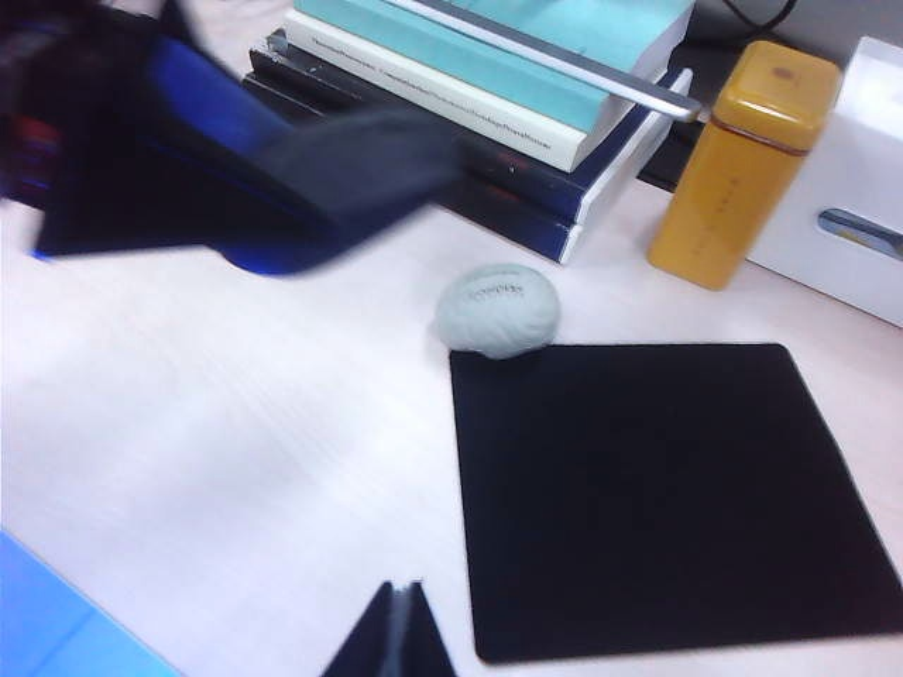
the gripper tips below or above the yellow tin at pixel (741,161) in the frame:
Below
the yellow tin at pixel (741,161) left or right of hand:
Right
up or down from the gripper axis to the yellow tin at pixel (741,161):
Down
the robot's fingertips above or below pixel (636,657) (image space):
Above
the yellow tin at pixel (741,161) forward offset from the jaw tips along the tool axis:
31.9 centimetres
